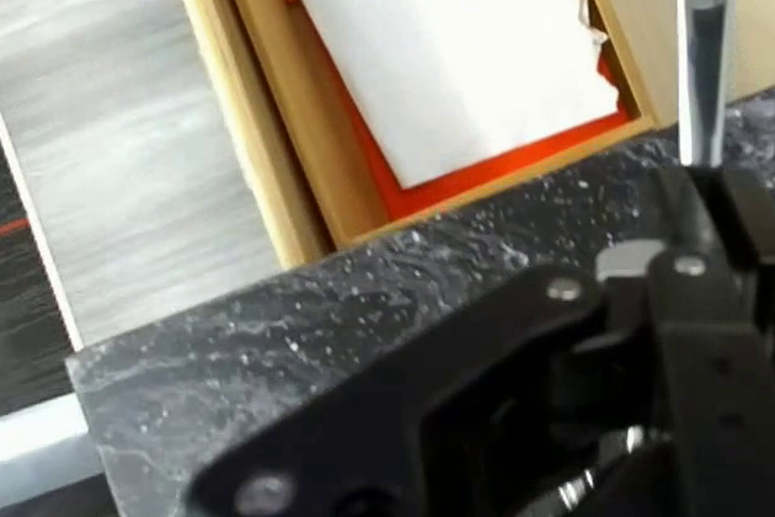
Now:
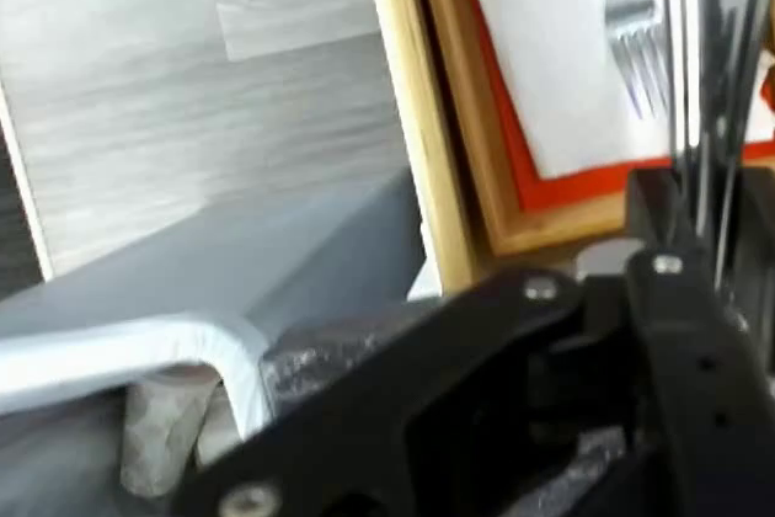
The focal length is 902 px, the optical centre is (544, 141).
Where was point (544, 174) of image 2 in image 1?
[405, 183]
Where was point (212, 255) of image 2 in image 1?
hidden
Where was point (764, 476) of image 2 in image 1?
on the gripper
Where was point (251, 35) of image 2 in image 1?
hidden
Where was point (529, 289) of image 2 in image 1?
on the gripper
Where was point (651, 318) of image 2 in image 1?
on the gripper
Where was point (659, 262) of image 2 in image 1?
on the gripper
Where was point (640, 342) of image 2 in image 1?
on the gripper
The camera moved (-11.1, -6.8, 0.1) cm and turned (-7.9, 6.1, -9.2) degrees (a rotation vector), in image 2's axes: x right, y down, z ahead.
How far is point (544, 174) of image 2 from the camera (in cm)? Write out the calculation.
In image 1: (405, 183)
Lens distortion: small
Corrected for the turn = (405, 183) rotated by (7.9, -6.1, 9.2) degrees = (309, 27)
Shift in x = 309 - 544 = -235 px
Pixels from centre = 309 - 544 = -235 px
Depth = (focal length · move right - pixels from centre · move ahead) / shift = (902 · (-11.1) - (-235) · 0.1) / (-235) = (-10012.2 - (-23.5)) / (-235) = -9988.7 / (-235) = 42.5 cm
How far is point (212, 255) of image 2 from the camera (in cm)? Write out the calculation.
In image 1: hidden, so can't triangulate
Depth by eye ≈ 73.8 cm
